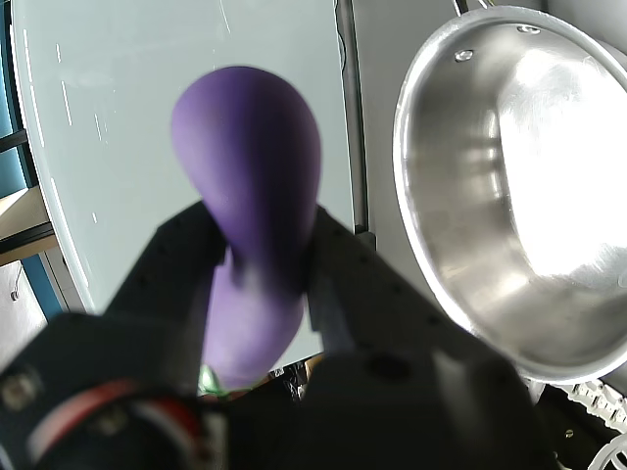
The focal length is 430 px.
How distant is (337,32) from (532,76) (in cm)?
26.2

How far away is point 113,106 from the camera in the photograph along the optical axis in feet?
1.24

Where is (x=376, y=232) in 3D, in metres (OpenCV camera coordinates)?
(0.093, -0.007, 0.537)

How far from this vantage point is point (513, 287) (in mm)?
289

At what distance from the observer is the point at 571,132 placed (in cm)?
23.9

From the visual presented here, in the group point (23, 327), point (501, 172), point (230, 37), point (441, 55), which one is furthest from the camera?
point (23, 327)

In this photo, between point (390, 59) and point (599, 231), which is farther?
point (390, 59)

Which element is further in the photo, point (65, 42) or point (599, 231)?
point (65, 42)

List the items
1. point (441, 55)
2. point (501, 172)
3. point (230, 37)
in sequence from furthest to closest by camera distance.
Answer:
point (230, 37), point (501, 172), point (441, 55)

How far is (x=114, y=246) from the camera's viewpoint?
42.7cm

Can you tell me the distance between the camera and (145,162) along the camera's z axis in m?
0.41

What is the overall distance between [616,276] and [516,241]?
9.6cm

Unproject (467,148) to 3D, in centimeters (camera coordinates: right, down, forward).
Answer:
(12.4, -6.8, 29.5)

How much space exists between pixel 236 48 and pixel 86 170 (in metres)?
0.20

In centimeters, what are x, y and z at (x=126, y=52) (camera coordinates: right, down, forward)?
(-18.0, -18.9, 36.5)

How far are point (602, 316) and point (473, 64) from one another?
0.19 m

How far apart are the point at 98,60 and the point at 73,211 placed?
161 mm

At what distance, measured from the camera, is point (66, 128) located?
14.31 inches

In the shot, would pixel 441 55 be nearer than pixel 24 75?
Yes

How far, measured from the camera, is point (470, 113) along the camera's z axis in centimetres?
28.0

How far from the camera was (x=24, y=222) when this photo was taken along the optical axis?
3327mm

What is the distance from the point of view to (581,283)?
257mm

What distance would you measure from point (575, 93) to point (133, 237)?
440 mm
